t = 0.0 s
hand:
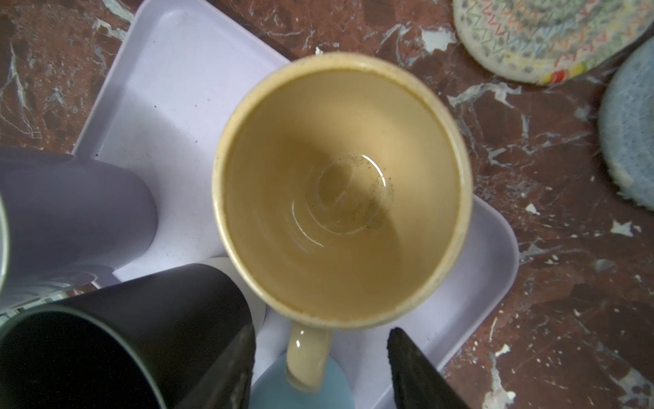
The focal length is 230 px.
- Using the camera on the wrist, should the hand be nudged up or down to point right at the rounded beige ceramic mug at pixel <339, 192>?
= up
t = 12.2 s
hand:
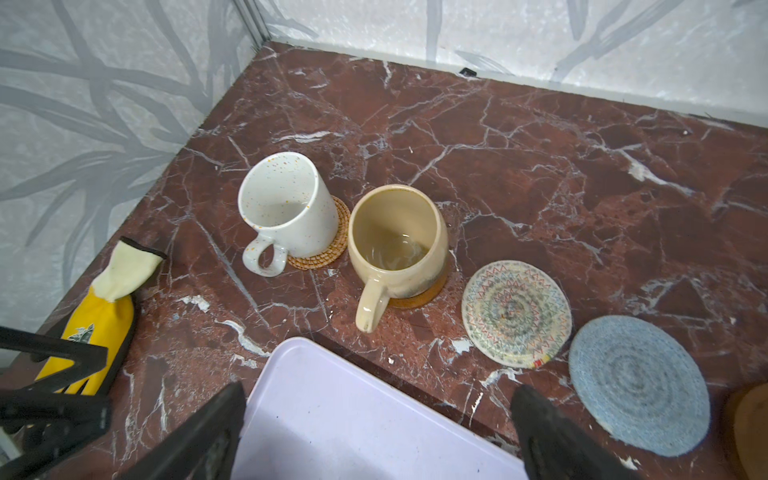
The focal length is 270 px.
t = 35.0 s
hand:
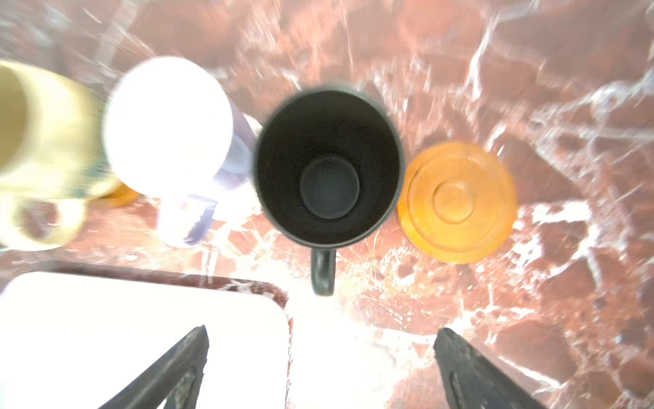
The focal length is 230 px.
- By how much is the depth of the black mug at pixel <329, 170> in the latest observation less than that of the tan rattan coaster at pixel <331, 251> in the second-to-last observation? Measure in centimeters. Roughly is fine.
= 12
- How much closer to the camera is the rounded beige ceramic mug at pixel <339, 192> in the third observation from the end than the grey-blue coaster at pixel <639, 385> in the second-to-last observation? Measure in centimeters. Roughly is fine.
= 10
